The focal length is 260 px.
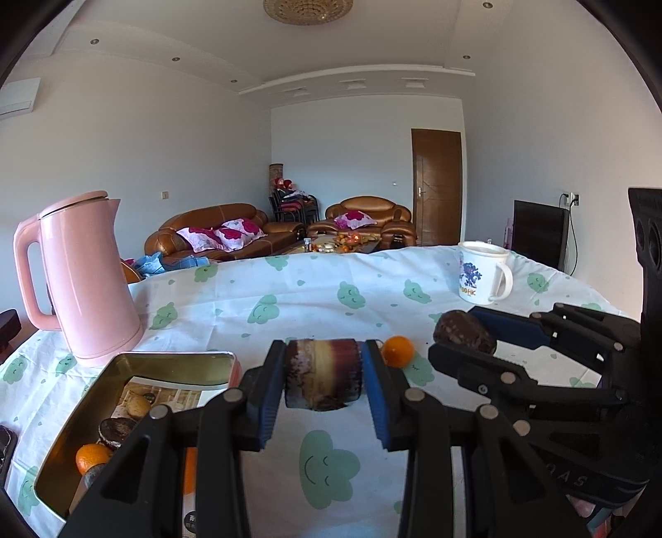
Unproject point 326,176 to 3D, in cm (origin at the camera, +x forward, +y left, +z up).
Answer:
(422.1, -4.5, 189.3)

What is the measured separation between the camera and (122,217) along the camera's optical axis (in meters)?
1.855

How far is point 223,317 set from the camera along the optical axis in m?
0.375

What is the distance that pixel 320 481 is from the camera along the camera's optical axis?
13.7 centimetres

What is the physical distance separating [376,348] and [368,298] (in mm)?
320

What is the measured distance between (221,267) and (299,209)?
3.713 metres

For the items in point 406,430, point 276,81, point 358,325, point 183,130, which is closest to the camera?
point 406,430

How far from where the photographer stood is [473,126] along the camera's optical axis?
2.849 meters

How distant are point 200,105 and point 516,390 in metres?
3.855

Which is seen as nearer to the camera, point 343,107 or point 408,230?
point 408,230

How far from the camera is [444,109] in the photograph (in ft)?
10.593

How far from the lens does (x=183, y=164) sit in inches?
99.32

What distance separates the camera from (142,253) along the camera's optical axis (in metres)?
2.149

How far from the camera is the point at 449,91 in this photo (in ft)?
9.454

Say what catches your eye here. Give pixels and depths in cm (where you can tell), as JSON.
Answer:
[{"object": "open metal tin", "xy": [173, 361], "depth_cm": 21.2}, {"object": "pink kettle", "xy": [83, 277]}, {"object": "loose orange", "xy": [396, 351], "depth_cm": 24.7}, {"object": "tablecloth", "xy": [331, 298], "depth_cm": 42.2}, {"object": "white mug", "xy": [482, 272], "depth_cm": 36.3}]

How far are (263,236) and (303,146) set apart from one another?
2205 mm

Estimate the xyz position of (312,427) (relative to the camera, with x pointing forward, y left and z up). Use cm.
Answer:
(18.7, 1.0, -12.0)

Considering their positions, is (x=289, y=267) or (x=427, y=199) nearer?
(x=289, y=267)
